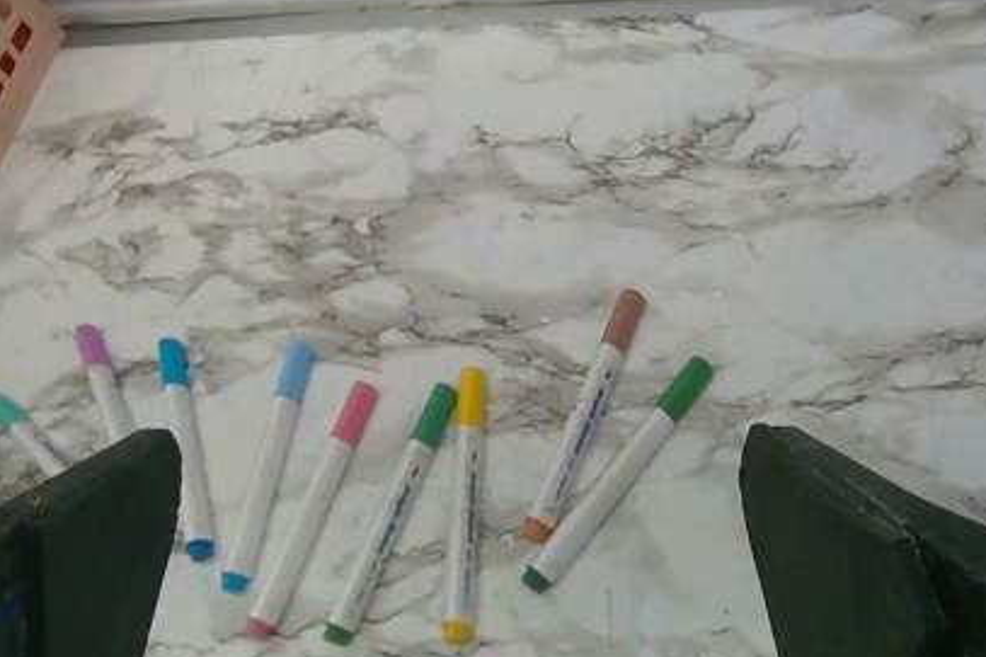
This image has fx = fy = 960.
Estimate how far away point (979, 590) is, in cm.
8.2
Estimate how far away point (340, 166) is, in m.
0.537
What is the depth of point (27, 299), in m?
0.545
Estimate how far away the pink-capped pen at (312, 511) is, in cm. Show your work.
Real size ≈ 12.0 cm
Edges: (257, 633), (369, 386)
Apparent size = sqrt((369 - 257)^2 + (633 - 386)^2) = 271 px
Distance from the camera = focal length * real size / apparent size = 960 * 12.0 / 271 = 42.5 cm
